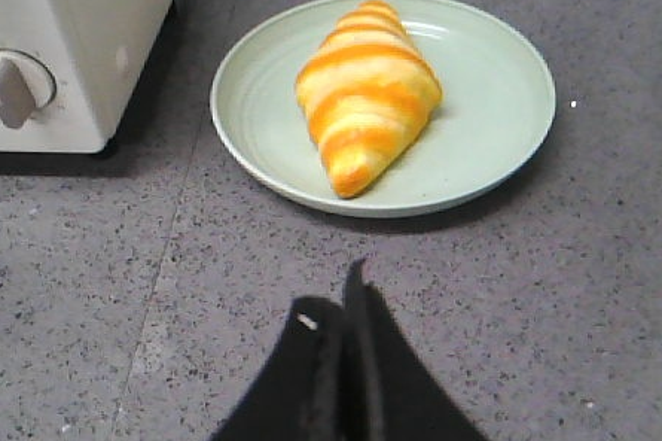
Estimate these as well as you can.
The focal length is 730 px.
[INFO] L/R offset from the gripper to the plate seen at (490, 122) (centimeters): right 9
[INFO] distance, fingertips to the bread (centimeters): 28
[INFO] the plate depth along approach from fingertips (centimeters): 31
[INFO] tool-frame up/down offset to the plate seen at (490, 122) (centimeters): down 6
